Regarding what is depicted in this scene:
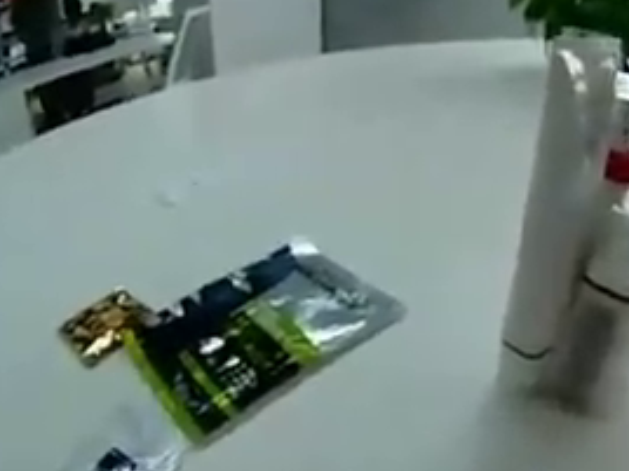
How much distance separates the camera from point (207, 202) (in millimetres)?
495

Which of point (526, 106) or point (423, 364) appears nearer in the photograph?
point (423, 364)

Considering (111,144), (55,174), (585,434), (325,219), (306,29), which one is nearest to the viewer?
(585,434)

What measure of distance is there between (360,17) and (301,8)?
0.624 meters

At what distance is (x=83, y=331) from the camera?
1.118ft

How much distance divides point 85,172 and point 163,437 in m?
0.506

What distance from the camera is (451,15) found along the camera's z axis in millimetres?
2829

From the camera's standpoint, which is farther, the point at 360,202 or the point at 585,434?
the point at 360,202

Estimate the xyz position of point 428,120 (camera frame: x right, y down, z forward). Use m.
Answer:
(0.152, -0.165, 0.675)

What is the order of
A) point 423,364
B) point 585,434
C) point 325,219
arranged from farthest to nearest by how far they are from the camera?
point 325,219, point 423,364, point 585,434

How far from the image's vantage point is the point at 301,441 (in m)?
0.238

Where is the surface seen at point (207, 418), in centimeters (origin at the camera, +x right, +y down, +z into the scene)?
(-6.2, 9.7, 25.9)

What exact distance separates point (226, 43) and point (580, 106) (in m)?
2.888

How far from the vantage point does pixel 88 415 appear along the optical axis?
26.9 centimetres

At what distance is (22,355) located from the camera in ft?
1.072

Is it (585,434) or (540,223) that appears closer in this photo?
(540,223)

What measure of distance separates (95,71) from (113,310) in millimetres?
3421

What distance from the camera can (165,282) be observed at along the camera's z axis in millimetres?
380

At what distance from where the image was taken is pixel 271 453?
234 mm

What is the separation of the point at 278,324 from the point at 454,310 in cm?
11.6

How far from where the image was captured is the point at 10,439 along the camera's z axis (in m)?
0.257

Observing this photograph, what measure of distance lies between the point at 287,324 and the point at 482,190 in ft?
0.842

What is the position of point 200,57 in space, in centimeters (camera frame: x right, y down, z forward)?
(-68.9, -103.9, 271.3)
